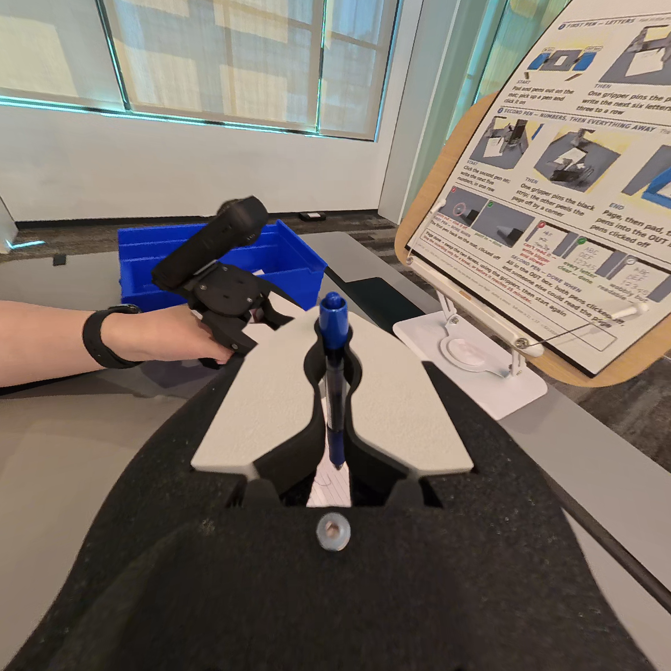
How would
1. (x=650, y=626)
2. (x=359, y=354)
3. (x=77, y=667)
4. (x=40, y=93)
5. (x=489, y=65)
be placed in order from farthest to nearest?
(x=489, y=65) → (x=40, y=93) → (x=650, y=626) → (x=359, y=354) → (x=77, y=667)

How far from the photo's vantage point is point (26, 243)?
6.388 ft

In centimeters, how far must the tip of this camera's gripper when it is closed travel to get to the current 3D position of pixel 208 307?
15.1

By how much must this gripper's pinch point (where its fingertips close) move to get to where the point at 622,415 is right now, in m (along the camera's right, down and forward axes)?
(1.448, 0.411, 1.275)

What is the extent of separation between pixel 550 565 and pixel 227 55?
3.118 m

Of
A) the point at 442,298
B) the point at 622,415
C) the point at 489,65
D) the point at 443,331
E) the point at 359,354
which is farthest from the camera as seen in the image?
the point at 489,65

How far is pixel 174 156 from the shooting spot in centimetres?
227.4

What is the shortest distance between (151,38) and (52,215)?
1.421 meters

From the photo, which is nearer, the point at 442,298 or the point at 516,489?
the point at 516,489

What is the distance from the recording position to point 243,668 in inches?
1.41

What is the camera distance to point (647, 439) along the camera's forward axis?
4.324 ft

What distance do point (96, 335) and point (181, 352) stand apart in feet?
0.258

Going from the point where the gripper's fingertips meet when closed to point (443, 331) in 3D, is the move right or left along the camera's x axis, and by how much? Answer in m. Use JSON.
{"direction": "right", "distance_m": 0.202}

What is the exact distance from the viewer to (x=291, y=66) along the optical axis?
7.757 feet

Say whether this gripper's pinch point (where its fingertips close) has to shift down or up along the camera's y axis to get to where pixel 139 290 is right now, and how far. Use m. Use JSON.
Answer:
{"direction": "up", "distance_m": 0.067}

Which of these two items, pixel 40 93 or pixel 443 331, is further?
pixel 40 93

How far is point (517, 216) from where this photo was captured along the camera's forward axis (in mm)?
320

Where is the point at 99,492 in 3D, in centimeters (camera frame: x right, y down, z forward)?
(-21.9, 14.6, 26.1)

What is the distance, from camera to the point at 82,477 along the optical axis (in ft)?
0.883

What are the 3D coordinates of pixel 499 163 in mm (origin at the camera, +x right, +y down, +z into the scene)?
(198, -207, 339)

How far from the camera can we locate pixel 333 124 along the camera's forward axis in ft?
9.197

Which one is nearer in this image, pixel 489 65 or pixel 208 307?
pixel 208 307

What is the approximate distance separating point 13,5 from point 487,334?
11.133 ft

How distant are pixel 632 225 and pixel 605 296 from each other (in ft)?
0.206

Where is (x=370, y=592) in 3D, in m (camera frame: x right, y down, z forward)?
(0.005, 0.038, 0.042)

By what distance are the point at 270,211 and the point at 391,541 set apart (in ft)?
10.571

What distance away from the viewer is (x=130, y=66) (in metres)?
1.920
